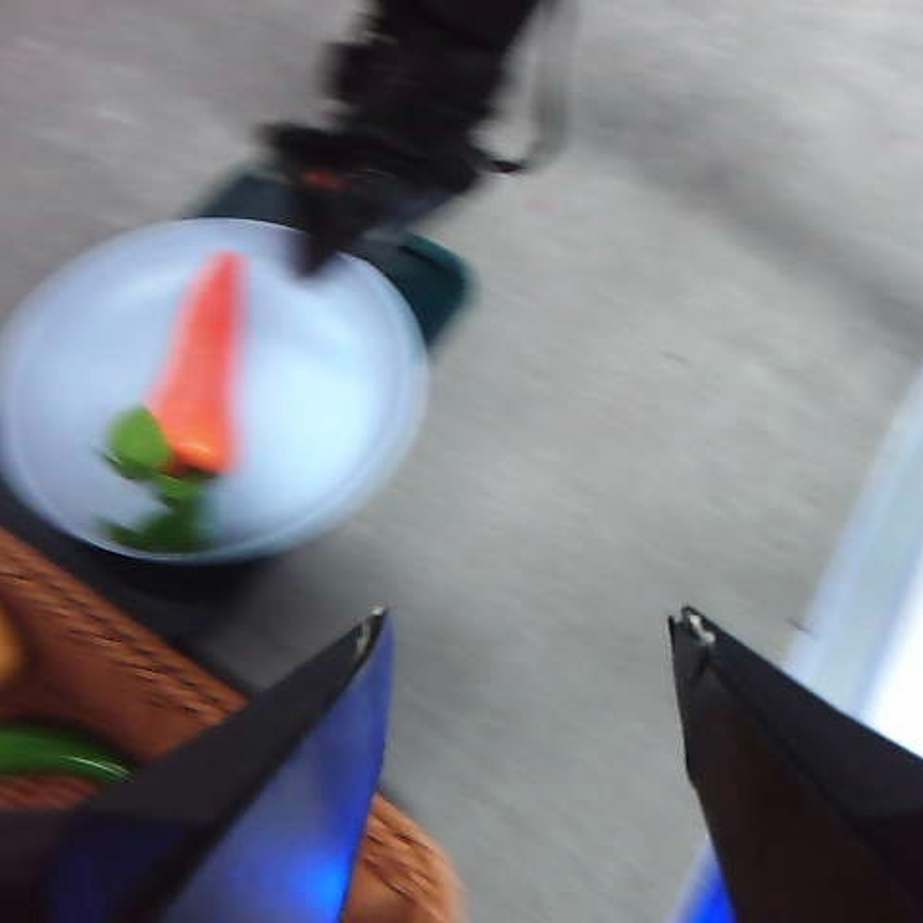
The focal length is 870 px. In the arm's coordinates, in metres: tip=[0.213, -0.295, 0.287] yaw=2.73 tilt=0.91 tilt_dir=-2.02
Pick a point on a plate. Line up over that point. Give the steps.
Plate: pixel (331, 443)
Where the gripper would land: (505, 872)
Offset right in the image ≈ -0.094 m
Offset up in the image ≈ 0.200 m
Image right, in the arm's axes = (cos(yaw), sin(yaw)) = (cos(2.73), sin(2.73)) = (-0.916, 0.400)
Image up, in the arm's axes = (-sin(yaw), cos(yaw)) = (-0.400, -0.916)
Move = offset right · image right + offset up · image up = -0.094 · (-0.916, 0.400) + 0.200 · (-0.400, -0.916) = (0.006, -0.221) m
Target = tip + move = (0.213, -0.295) + (0.006, -0.221) = (0.219, -0.516) m
Distance to move = √(0.006² + (-0.221)²) = 0.221 m
Lined up before the move (within 0.02 m)? 0.221 ≥ 0.02, so no
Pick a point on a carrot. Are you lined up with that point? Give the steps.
Carrot: pixel (199, 366)
Where the gripper would land: (505, 872)
Offset right in the image ≈ -0.151 m
Offset up in the image ≈ 0.214 m
Image right, in the arm's axes = (cos(yaw), sin(yaw)) = (cos(2.73), sin(2.73)) = (-0.916, 0.400)
Image up, in the arm's axes = (-sin(yaw), cos(yaw)) = (-0.400, -0.916)
Move = offset right · image right + offset up · image up = -0.151 · (-0.916, 0.400) + 0.214 · (-0.400, -0.916) = (0.053, -0.256) m
Target = tip + move = (0.213, -0.295) + (0.053, -0.256) = (0.266, -0.551) m
Distance to move = √(0.053² + (-0.256)²) = 0.261 m
Lined up (within 0.02 m)? 0.261 ≥ 0.02, so no
